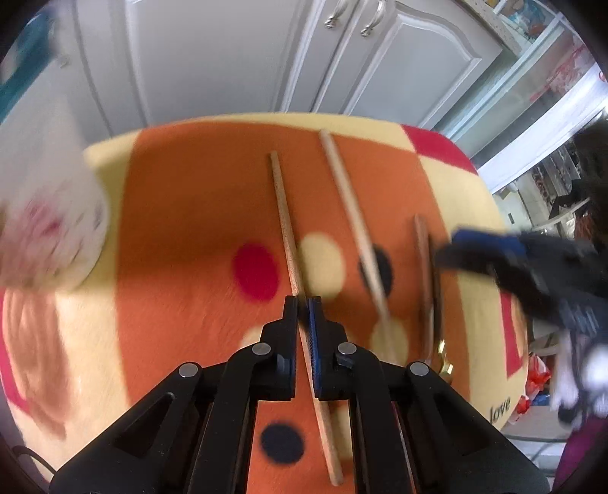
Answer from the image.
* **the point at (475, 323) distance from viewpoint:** 0.163 m
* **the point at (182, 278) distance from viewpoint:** 0.120 m
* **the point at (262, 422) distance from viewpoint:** 0.104 m
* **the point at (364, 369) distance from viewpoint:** 0.068 m
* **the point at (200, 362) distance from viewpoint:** 0.108 m
